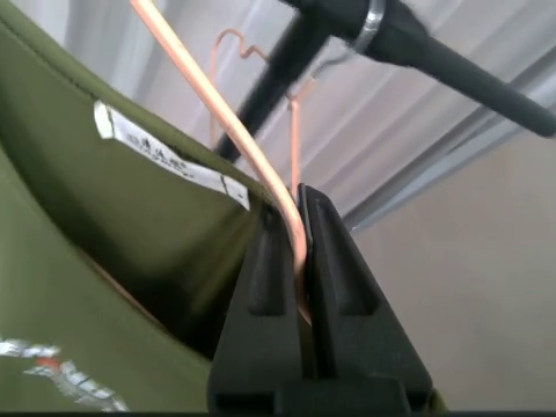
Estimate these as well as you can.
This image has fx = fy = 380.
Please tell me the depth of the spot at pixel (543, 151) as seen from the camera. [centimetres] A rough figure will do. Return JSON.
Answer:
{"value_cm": 107}
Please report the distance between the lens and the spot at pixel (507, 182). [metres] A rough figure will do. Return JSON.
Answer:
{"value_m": 1.12}
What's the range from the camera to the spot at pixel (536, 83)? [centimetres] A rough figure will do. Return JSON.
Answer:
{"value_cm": 113}
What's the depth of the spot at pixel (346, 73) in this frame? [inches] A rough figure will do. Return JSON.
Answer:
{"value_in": 46}
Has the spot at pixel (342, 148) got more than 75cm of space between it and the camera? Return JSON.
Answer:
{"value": true}
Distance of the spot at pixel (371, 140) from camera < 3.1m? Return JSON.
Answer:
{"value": true}
